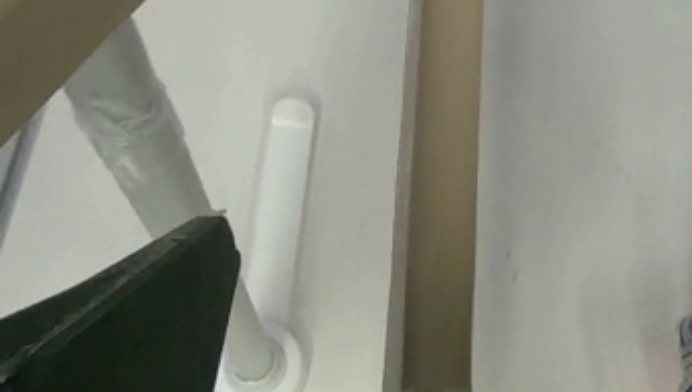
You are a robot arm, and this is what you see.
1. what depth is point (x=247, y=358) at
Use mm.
496 millimeters.
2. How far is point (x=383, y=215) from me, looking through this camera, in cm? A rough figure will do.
61 centimeters.
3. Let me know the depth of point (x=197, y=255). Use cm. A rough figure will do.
14 centimeters.
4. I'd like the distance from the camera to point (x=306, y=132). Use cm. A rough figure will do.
61 centimeters.
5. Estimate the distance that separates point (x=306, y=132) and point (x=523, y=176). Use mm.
157 millimeters.
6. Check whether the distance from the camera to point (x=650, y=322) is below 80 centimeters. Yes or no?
Yes.
